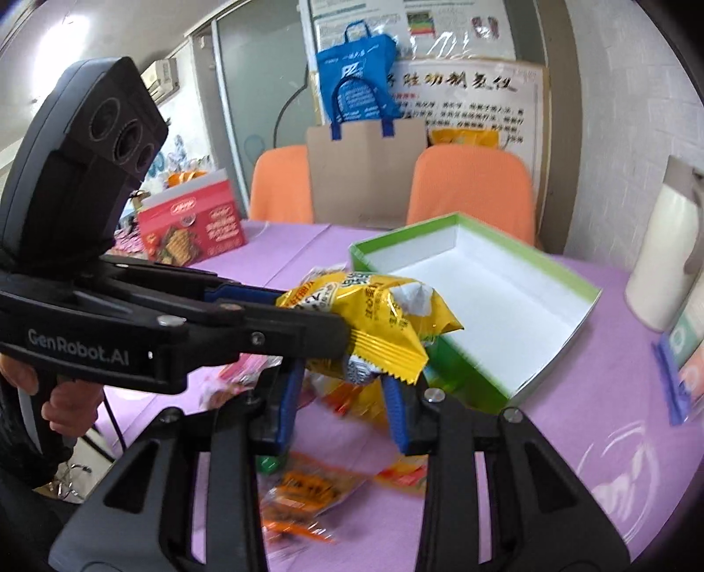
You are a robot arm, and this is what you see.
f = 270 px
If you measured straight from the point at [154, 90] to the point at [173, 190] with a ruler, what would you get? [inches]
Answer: ~63.1 in
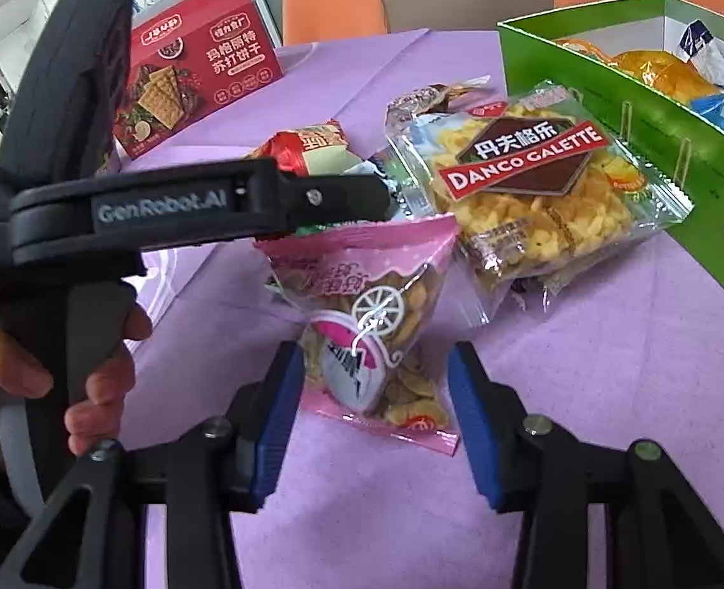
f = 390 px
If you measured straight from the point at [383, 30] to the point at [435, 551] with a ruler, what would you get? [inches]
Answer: ~37.1 in
